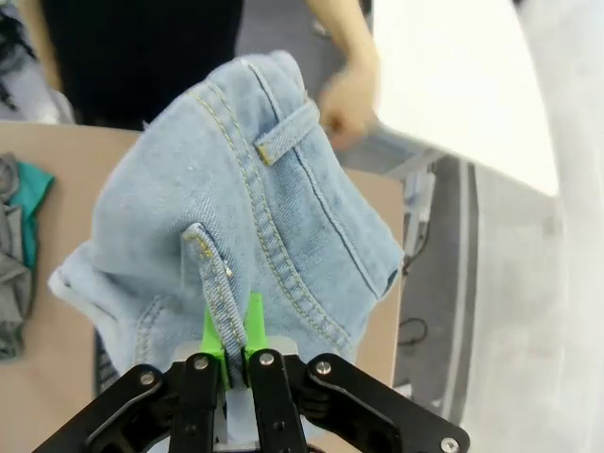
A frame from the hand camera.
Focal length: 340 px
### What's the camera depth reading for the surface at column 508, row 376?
It's roughly 48.2 in from the lens.

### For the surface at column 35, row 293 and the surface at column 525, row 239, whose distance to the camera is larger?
My answer is the surface at column 525, row 239.

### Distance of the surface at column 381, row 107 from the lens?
Depth: 23.0 in.

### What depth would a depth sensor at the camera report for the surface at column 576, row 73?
I'd say 38.7 in.

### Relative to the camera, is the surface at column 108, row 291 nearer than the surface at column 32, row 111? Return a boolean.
True

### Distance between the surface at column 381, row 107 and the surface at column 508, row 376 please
Roughly 51.7 in in a straight line.

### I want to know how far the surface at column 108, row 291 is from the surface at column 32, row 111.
That's roughly 63.4 in.

